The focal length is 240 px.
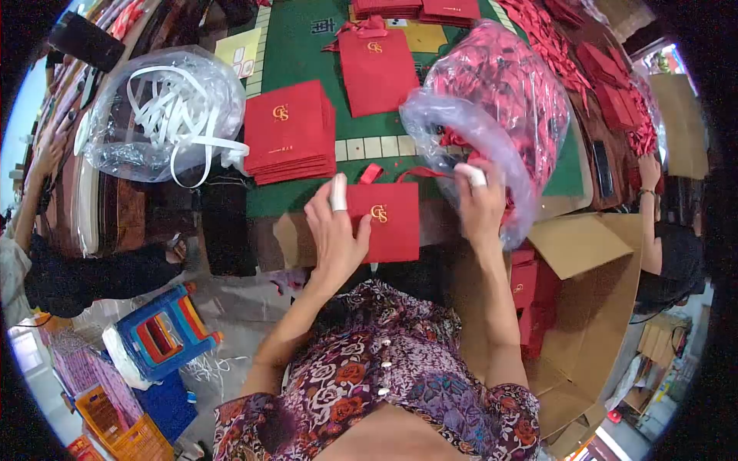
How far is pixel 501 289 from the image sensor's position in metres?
0.33

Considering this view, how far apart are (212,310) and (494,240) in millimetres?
1111

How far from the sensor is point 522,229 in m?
0.37

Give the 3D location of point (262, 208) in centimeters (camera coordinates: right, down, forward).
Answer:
(-17.9, -3.8, 41.6)

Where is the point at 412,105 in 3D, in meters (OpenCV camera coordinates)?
(0.096, -0.220, 0.373)

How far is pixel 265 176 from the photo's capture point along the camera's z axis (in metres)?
0.37

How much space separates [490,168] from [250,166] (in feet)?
1.24

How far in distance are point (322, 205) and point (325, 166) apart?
0.08 m

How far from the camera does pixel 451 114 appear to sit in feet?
1.06

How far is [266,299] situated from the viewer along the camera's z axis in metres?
0.93

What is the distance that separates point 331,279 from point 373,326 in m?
0.11

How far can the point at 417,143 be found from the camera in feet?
1.27

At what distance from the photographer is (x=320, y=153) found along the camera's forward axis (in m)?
0.36

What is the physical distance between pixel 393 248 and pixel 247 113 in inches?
13.98

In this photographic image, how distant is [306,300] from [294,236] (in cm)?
13.2

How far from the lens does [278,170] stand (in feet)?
1.20

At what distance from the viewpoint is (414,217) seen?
0.40 m

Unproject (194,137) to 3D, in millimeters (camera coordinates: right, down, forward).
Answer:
(-202, -112, 225)
